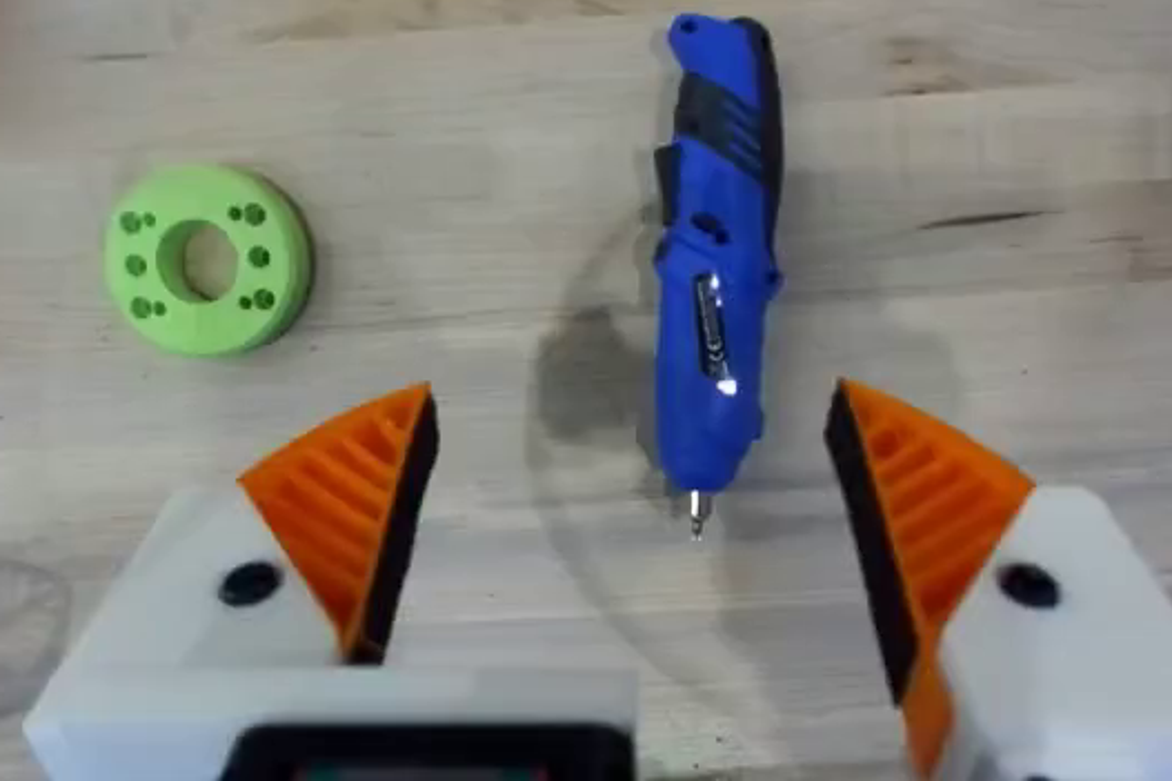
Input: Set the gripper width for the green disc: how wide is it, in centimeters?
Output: 9.2
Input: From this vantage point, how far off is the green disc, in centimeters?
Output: 36.5
